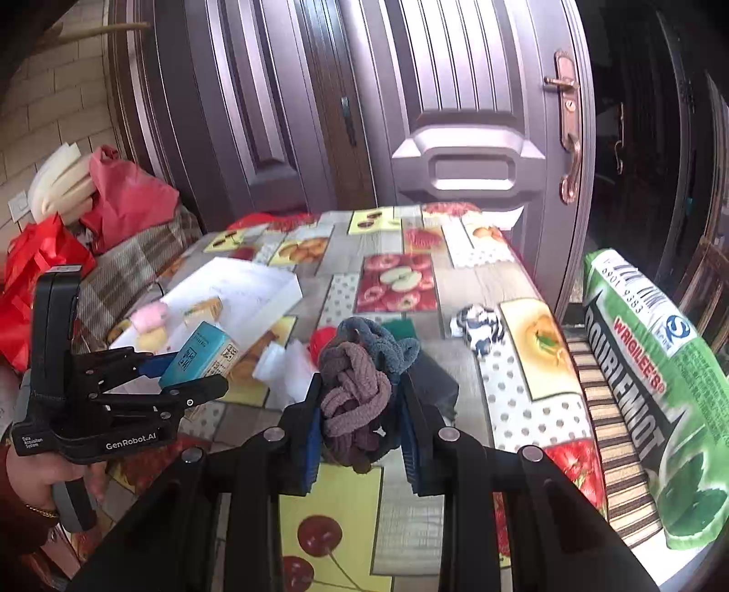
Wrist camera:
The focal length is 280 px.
depth of the surface at (228, 216) ... 100.8 cm
range to the surface at (356, 220) ... 66.2 cm
depth at the surface at (379, 376) ... 10.5 cm
the surface at (190, 354) depth estimate ... 18.9 cm
the surface at (132, 371) camera depth ... 16.9 cm
Euclidean distance the surface at (356, 220) to the surface at (190, 354) ... 54.9 cm
estimated depth of the surface at (462, 481) ... 5.5 cm
Euclidean distance the surface at (462, 481) to the surface at (228, 216) ... 118.5 cm
